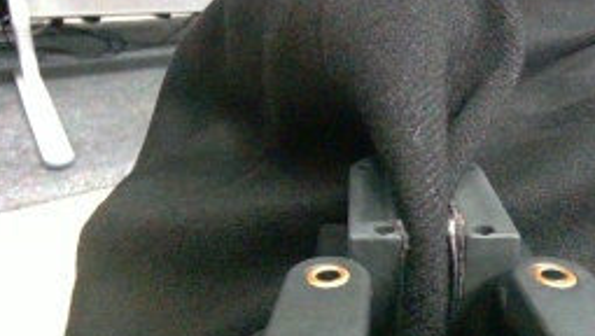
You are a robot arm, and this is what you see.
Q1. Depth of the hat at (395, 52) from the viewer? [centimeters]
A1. 8.9

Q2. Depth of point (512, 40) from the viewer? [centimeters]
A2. 10.5

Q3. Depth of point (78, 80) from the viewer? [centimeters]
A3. 174.4

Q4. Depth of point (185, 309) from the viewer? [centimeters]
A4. 11.5

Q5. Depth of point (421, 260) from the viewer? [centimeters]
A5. 7.9

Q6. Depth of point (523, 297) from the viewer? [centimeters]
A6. 6.6

